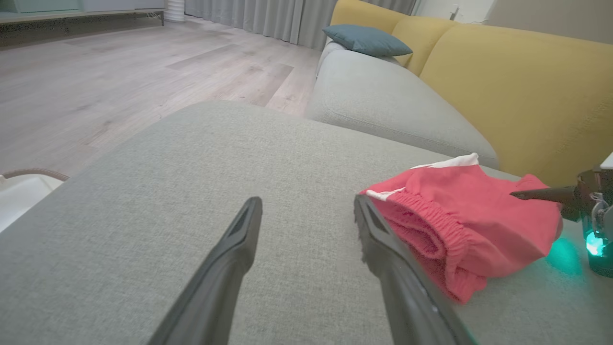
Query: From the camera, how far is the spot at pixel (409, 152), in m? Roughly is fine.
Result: 0.41 metres
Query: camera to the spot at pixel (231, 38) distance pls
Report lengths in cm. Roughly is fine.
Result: 264 centimetres
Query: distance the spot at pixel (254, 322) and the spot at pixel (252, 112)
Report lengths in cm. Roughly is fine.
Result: 34 centimetres
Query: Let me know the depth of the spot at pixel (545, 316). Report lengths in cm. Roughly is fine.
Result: 20 centimetres
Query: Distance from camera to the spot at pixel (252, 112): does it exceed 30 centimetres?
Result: yes
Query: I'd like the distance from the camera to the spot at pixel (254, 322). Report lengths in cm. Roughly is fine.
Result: 16 centimetres
